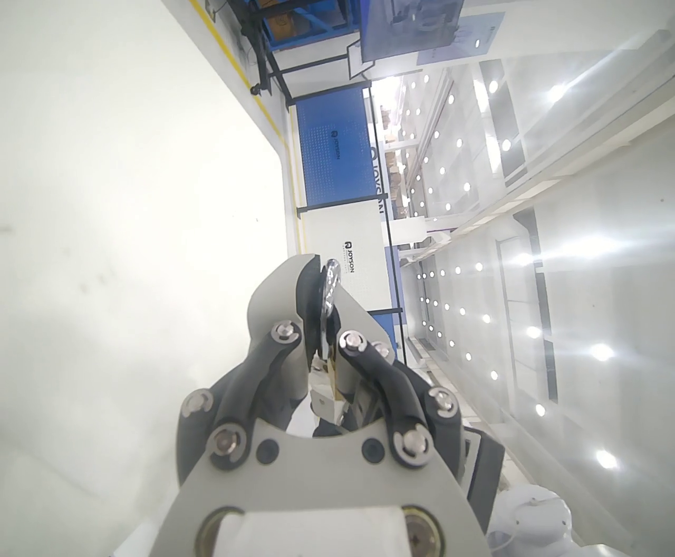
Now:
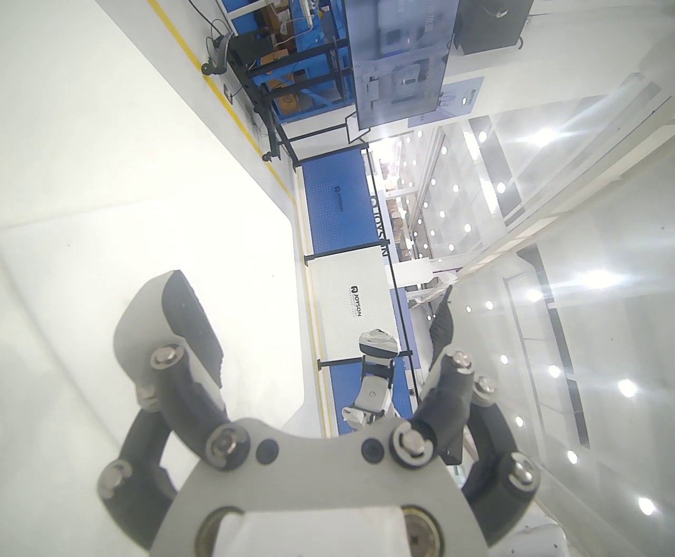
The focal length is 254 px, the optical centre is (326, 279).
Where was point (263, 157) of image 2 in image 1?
[252, 90]
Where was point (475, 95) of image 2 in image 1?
[493, 34]
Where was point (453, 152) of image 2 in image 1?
[460, 102]
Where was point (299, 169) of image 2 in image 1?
[293, 108]
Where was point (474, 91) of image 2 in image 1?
[493, 28]
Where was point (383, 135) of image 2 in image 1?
[388, 73]
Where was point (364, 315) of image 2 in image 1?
[356, 272]
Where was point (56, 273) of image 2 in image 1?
out of view
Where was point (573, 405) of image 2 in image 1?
[547, 364]
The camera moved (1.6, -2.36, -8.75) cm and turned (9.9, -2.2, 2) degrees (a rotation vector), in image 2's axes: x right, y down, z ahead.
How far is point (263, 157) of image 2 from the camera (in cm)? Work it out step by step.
Same point in image 1: (252, 90)
Lens distortion: too large to triangulate
Depth by eye: about 263.4 cm
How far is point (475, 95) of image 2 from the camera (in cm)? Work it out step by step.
Same point in image 1: (493, 34)
Lens distortion: too large to triangulate
Depth by eye: about 301.0 cm
